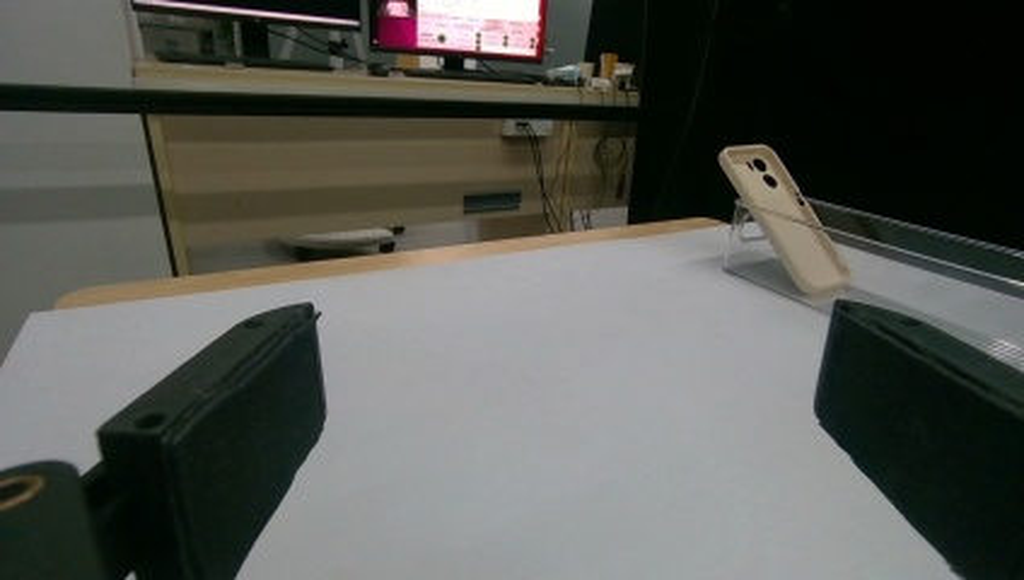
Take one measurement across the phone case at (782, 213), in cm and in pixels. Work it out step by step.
True span ≈ 17.2 cm
Edge pixels: (739, 145), (831, 290)
Apparent span = sqrt((831 - 739)^2 + (290 - 145)^2) = 172 px
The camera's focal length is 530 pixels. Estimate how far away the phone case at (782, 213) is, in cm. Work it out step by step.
Depth = focal length * true span / apparent span = 530 * 17.2 / 172 = 53.0 cm
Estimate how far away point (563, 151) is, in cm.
176.7
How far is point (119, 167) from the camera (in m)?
1.164
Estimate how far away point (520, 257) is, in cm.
53.3
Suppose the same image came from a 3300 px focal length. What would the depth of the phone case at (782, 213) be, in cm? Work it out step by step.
Depth = focal length * true span / apparent span = 3300 * 17.2 / 172 = 330.0 cm
